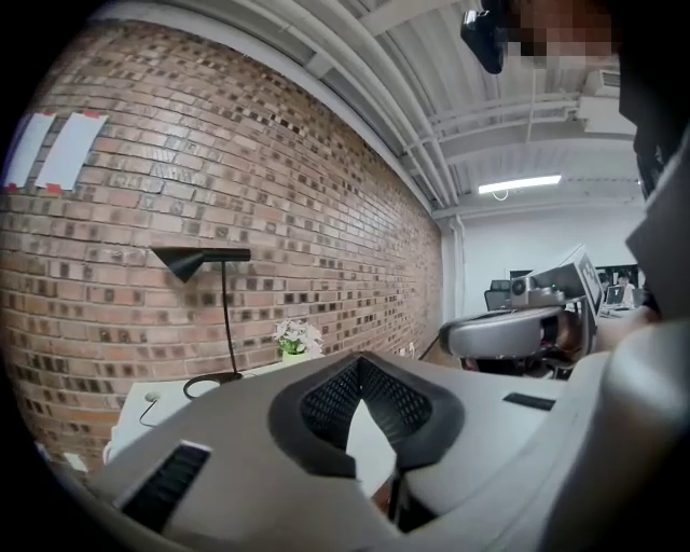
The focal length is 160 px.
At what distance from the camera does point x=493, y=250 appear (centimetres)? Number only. 258.5
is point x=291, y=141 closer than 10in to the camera no
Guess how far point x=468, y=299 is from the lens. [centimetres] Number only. 276.7
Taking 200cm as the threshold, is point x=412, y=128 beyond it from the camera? no
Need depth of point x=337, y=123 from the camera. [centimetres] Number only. 95.4
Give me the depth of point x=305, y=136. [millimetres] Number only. 755
